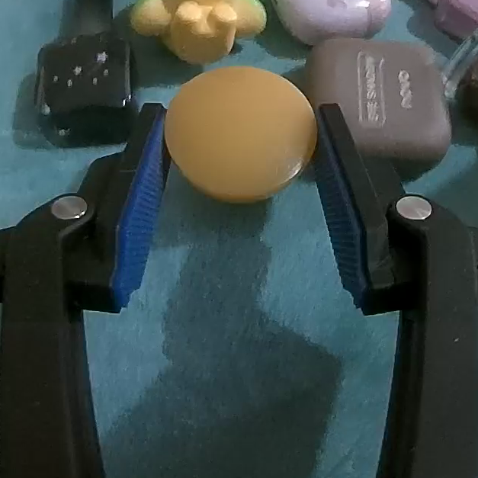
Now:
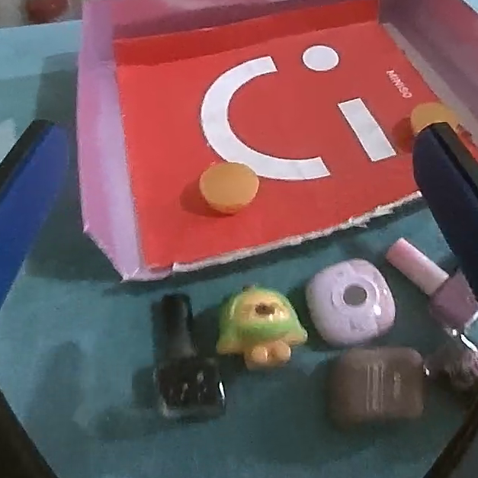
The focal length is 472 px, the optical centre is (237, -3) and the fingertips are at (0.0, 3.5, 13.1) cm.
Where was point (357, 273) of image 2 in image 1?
out of view
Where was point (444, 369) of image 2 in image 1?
[473, 81]
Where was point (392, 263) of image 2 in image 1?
out of view
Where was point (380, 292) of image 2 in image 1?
out of view
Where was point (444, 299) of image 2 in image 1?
out of view
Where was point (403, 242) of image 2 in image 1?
out of view
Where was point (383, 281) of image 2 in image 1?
out of view
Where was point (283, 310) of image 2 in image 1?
out of view
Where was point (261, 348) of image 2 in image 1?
[193, 5]
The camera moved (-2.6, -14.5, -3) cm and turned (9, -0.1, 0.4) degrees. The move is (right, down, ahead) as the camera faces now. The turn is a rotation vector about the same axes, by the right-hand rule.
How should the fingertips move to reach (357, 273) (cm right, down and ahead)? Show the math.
In image 1: out of view, so can't triangulate
Depth by eye ~ 22.4 cm
Right of the camera ~ 6.7 cm
Down from the camera ~ 15.3 cm
From the fingertips = (right, down, depth) - fingertips = (6.7, 15.3, 22.4) - (0.0, 3.5, 13.1) = (6.7, 11.8, 9.3) cm
Between the fingers? no
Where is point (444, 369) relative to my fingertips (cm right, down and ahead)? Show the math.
In image 1: (473, 81)
Lens distortion: too large to triangulate
Depth by eye ~ 16.9 cm
Right of the camera ~ 10.8 cm
Down from the camera ~ 19.3 cm
From the fingertips = (right, down, depth) - fingertips = (10.8, 19.3, 16.9) - (0.0, 3.5, 13.1) = (10.8, 15.8, 3.8) cm
Between the fingers? no
